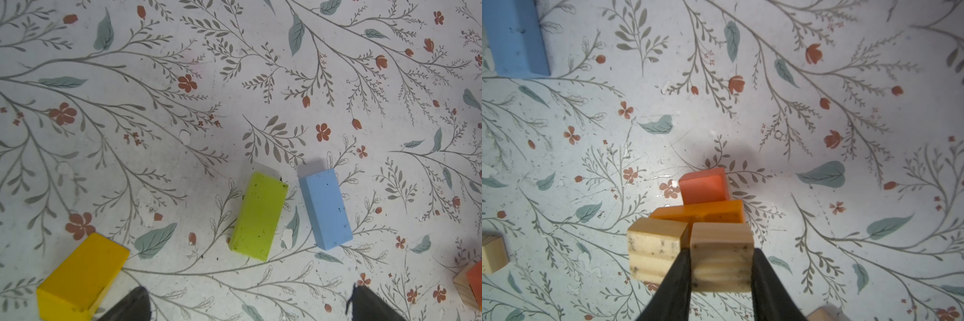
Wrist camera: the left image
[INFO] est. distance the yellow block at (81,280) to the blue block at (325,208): 17.7 centimetres.
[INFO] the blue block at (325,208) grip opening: 3.2 centimetres.
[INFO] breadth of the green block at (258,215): 3.2 centimetres.
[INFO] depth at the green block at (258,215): 16.8 centimetres.
